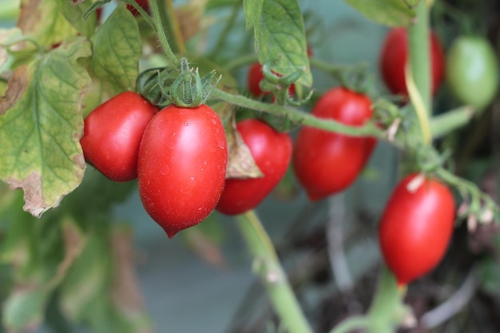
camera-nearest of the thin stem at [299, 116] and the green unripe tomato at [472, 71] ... the thin stem
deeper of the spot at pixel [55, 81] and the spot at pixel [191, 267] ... the spot at pixel [191, 267]
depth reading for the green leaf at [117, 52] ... 40.9 cm
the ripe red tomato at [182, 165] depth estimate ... 36.9 cm
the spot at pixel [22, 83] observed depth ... 42.0 cm
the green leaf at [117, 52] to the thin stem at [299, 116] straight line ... 9.6 cm
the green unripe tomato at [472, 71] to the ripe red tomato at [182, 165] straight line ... 38.4 cm
